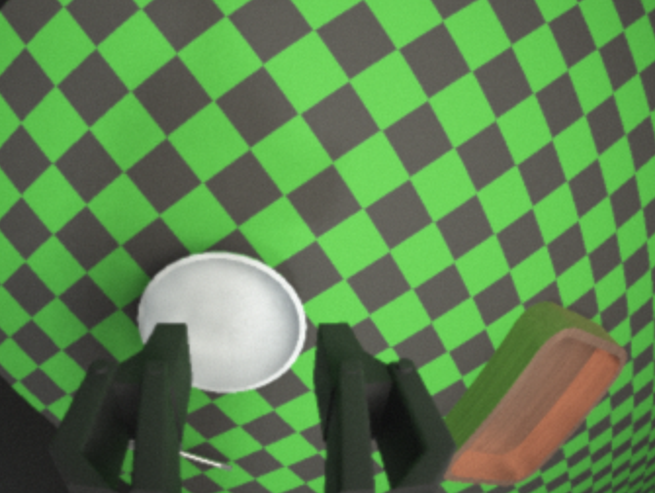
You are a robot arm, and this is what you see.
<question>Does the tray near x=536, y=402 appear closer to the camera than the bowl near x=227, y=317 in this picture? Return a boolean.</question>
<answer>False</answer>
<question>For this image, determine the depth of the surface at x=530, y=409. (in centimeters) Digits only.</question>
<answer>33.3</answer>
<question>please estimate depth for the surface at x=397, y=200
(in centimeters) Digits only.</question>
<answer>24.2</answer>
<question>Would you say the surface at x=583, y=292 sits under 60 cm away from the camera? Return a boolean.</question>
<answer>True</answer>
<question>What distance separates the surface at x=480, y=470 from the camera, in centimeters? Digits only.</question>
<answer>32.3</answer>
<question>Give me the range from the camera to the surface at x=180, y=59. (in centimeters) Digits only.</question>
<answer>19.4</answer>
